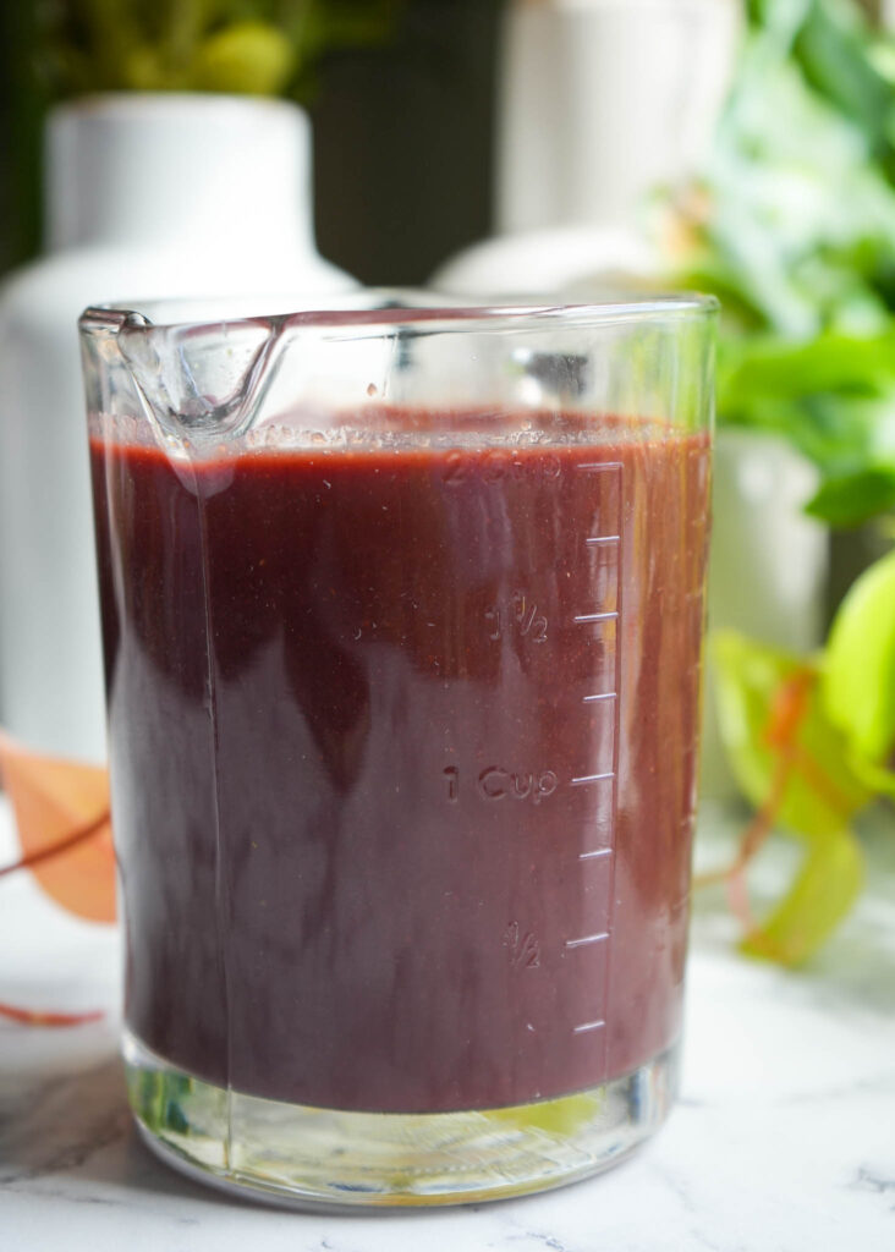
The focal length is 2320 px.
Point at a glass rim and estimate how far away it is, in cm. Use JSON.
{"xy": [399, 313], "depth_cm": 32.0}
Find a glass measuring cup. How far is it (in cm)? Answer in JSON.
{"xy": [401, 734], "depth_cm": 32.9}
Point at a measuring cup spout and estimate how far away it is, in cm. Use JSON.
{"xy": [199, 374], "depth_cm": 33.2}
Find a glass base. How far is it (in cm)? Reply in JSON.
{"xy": [390, 1141], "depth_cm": 33.7}
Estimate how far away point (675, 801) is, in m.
0.36
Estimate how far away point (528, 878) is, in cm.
33.6
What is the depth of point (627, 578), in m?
0.34
